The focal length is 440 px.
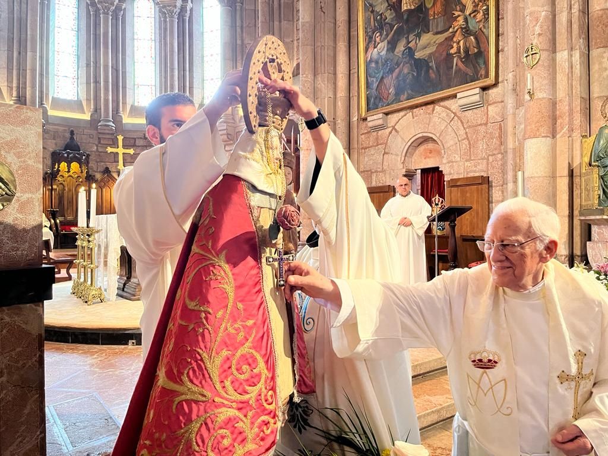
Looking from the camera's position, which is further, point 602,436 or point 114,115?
point 114,115

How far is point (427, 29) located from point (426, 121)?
1929 millimetres

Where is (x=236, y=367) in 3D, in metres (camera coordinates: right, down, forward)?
(-0.19, 0.38, 1.21)

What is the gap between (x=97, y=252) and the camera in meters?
7.02

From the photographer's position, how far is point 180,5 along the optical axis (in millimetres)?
16156

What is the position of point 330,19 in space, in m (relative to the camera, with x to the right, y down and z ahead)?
(0.65, -5.12, 10.85)

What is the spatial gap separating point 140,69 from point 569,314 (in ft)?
58.0

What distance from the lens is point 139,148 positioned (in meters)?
15.9

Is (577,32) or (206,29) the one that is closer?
(577,32)

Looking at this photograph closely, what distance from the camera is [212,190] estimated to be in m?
1.38

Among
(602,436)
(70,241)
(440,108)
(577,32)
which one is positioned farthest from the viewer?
(70,241)

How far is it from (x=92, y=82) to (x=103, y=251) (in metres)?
11.9

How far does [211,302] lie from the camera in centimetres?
122

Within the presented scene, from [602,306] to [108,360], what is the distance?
378 centimetres

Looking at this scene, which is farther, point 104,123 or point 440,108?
point 104,123

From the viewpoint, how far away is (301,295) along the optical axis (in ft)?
6.48

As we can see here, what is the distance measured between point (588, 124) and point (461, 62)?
2.99m

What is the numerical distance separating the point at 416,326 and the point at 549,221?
23.8 inches

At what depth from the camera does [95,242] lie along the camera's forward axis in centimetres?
635

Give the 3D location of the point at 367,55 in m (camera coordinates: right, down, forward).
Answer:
(1.50, -4.04, 10.34)

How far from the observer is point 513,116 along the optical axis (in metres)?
7.88

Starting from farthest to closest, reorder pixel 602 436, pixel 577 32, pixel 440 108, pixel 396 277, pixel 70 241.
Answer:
pixel 70 241
pixel 440 108
pixel 577 32
pixel 396 277
pixel 602 436

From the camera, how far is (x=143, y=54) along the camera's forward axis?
16.6 meters
